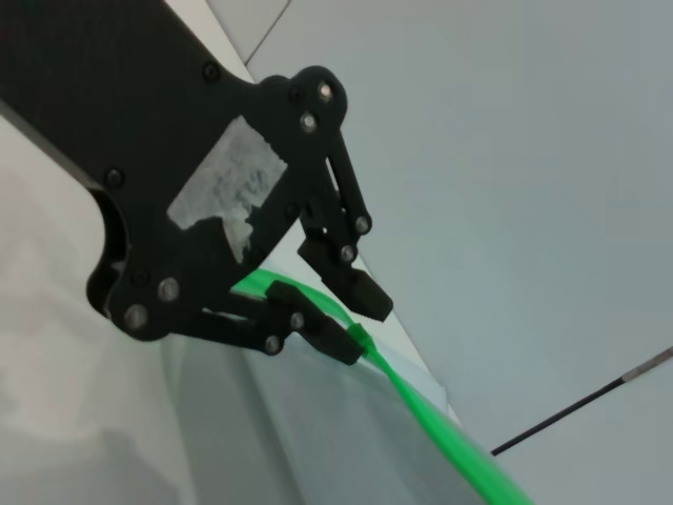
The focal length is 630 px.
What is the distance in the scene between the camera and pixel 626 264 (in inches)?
15.12

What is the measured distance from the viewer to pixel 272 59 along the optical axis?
0.570 metres

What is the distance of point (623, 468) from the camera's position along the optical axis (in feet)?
1.281

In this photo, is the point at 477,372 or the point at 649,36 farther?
the point at 477,372

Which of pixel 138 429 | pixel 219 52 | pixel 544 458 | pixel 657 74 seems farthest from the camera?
pixel 219 52

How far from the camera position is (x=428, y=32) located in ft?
1.534

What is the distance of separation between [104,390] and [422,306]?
25.1 cm

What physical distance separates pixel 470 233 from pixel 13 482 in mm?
314

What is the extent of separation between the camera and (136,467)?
11.07 inches

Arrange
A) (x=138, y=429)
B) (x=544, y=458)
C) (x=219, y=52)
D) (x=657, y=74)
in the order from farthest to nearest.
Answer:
(x=219, y=52) > (x=544, y=458) > (x=657, y=74) > (x=138, y=429)

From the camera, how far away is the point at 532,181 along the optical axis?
1.376 ft

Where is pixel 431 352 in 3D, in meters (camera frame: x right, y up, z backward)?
(0.066, -0.074, -0.474)

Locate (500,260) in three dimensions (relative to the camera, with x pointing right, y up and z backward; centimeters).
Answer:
(10.7, -0.4, -43.6)

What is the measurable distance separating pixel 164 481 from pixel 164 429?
24 mm

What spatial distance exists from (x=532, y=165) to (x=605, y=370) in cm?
13.7

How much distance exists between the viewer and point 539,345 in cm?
42.0

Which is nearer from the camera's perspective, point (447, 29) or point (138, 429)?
point (138, 429)

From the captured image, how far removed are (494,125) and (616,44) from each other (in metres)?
0.088

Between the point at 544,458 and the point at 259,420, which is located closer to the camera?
the point at 259,420

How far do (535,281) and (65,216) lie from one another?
0.944 ft

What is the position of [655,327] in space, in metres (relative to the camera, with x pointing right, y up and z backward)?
(0.182, -0.043, -0.375)

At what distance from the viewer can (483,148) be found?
1.450ft

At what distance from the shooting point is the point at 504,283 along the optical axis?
0.435 meters
